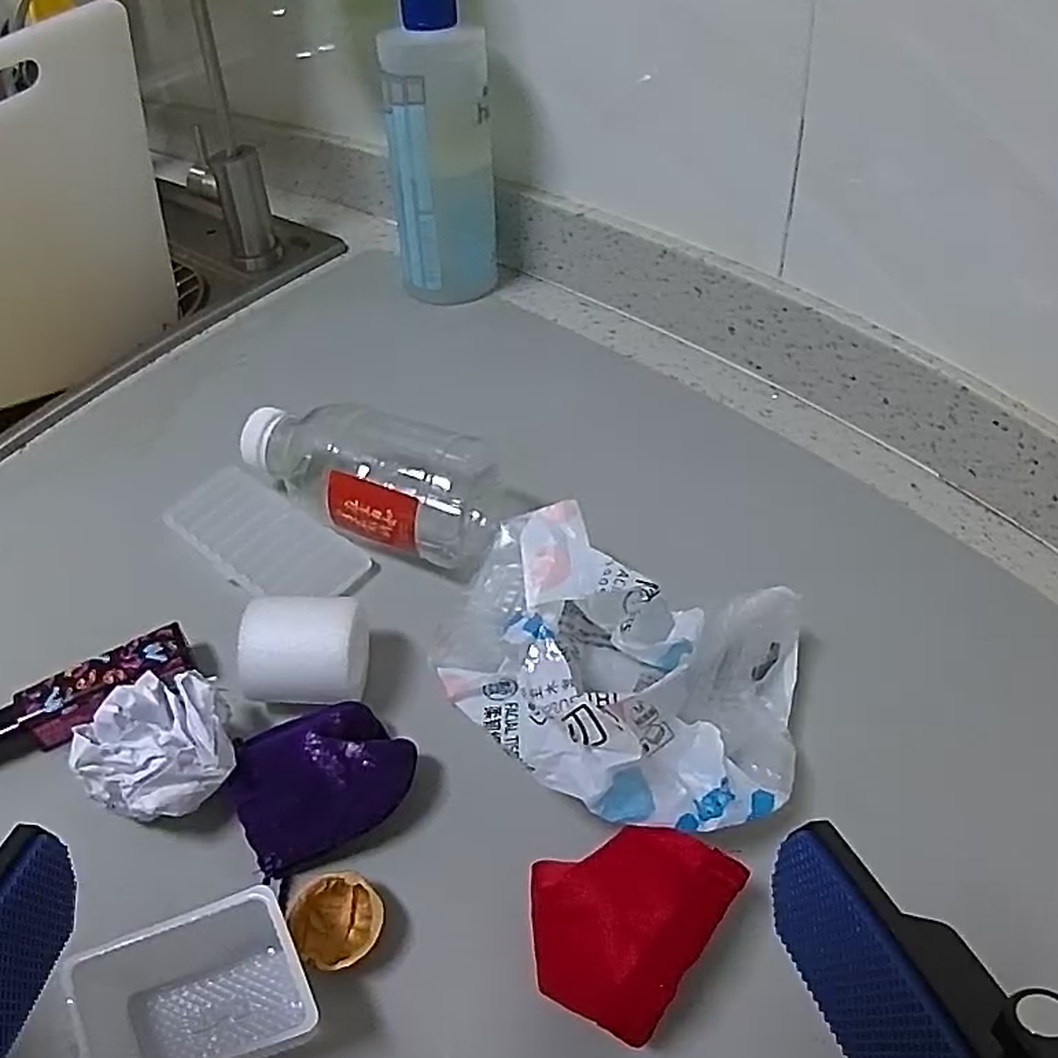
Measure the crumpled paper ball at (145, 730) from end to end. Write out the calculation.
True size ≈ 5.3 cm
Edge pixels: (135, 680), (164, 819)
Apparent size = sqrt((164 - 135)^2 + (819 - 680)^2) = 142 px
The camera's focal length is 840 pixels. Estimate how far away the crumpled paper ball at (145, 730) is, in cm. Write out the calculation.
Distance from the camera = focal length * true size / apparent size = 840 * 5.3 / 142 = 31.4 cm
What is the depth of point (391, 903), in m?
0.292
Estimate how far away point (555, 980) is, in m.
0.252
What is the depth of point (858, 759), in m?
0.306
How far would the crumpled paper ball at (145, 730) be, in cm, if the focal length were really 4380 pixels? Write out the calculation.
Distance from the camera = focal length * true size / apparent size = 4380 * 5.3 / 142 = 163.5 cm
